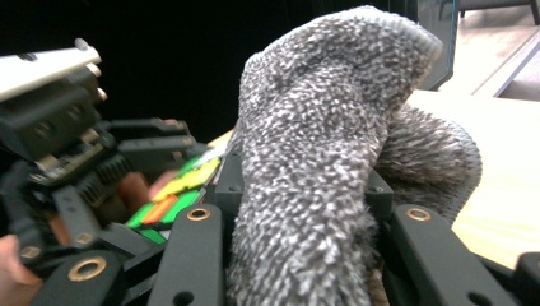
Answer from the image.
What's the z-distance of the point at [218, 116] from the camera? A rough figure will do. Its depth is about 108 centimeters.
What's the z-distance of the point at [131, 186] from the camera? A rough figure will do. Its depth is about 19 centimeters.
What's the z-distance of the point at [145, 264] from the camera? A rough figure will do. Its depth is about 7 centimeters.
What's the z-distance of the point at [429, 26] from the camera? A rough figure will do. Its depth is about 155 centimeters.
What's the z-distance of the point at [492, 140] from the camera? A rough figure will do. Its depth is about 35 centimeters.
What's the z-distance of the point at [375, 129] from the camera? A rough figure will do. Its depth is about 8 centimeters.
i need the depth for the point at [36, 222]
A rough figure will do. About 13 centimeters from the camera.
